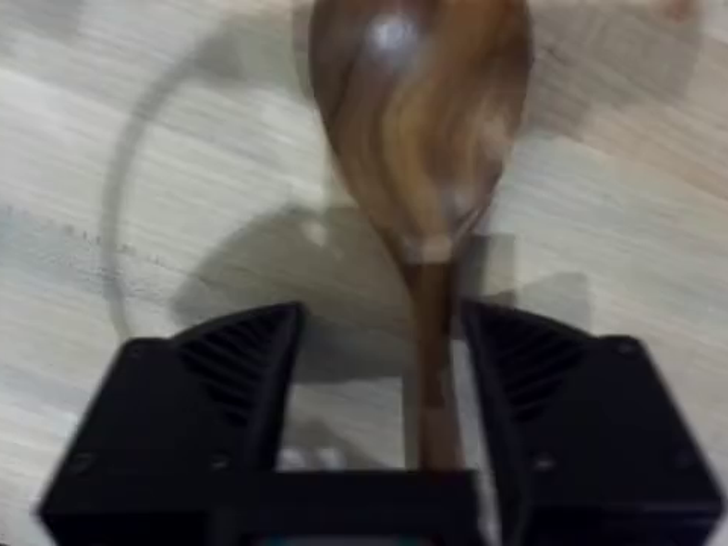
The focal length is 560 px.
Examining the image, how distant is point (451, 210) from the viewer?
7.07 inches

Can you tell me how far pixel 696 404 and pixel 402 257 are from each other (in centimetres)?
14.0

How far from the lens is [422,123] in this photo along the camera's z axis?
171 mm

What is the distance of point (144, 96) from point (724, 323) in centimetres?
22.7

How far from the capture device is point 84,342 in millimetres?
214

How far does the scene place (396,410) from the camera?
0.733 feet

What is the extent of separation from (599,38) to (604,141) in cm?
3.4

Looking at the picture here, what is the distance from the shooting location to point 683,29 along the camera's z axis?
0.177 metres

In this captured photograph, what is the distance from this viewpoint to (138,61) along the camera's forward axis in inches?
7.09

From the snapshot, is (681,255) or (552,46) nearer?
(552,46)

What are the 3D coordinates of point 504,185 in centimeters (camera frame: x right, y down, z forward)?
(4.9, -3.1, 19.4)

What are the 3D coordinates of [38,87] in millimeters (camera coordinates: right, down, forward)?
(-107, -61, 183)

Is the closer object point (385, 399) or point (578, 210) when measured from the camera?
point (578, 210)

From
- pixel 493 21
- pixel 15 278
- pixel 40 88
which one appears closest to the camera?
pixel 493 21

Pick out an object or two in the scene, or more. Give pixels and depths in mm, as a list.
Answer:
- spoon (423, 112): 170 mm

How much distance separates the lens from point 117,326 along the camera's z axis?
21.2 cm

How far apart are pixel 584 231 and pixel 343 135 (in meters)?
0.094

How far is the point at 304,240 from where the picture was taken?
20.0 centimetres
